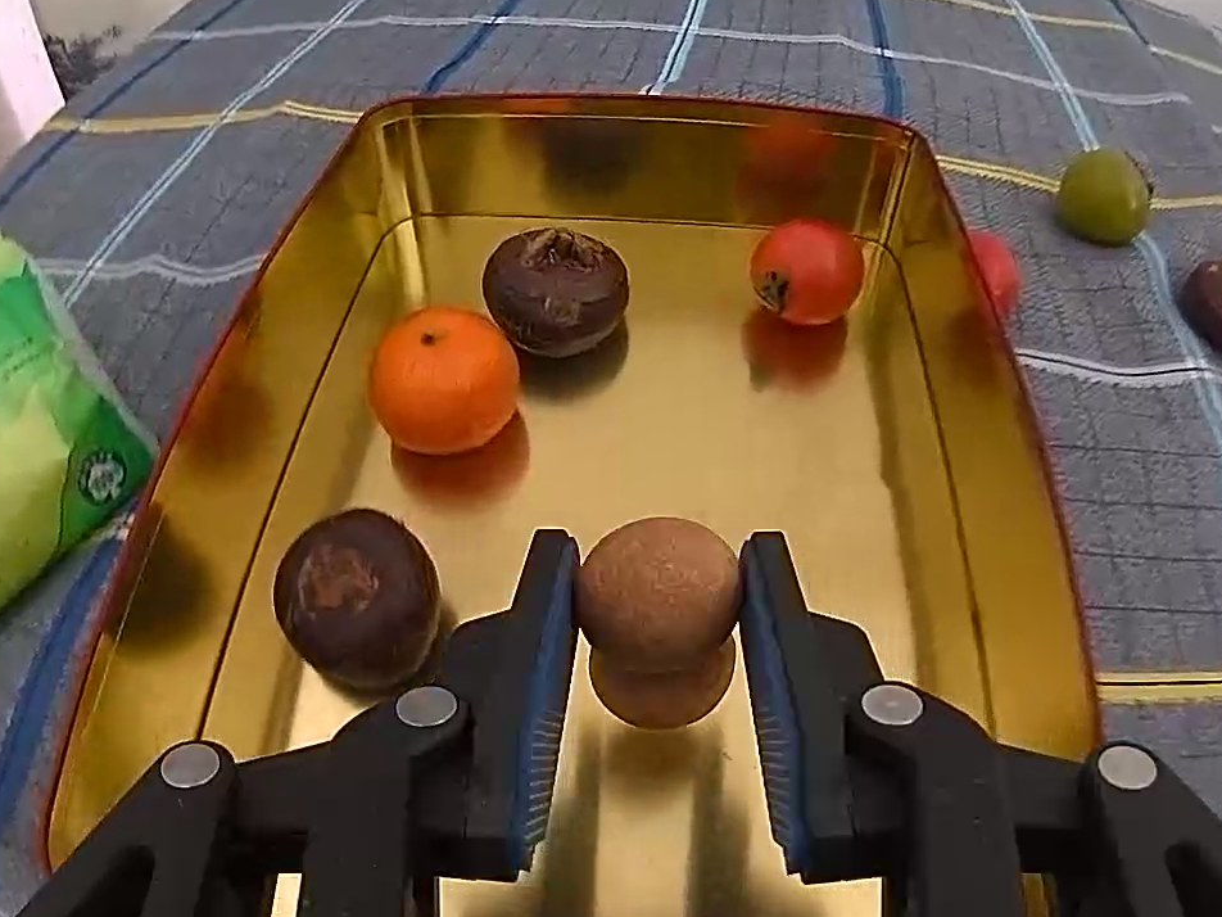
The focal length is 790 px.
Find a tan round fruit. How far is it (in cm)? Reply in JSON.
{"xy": [659, 596], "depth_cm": 10.1}
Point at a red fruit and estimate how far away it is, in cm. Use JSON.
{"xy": [805, 272], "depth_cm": 21.9}
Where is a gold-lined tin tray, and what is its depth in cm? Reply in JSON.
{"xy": [974, 380], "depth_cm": 18.3}
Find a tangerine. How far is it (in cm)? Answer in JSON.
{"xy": [443, 376], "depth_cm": 18.4}
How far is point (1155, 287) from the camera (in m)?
0.259
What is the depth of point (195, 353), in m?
0.222
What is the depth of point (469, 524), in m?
0.189
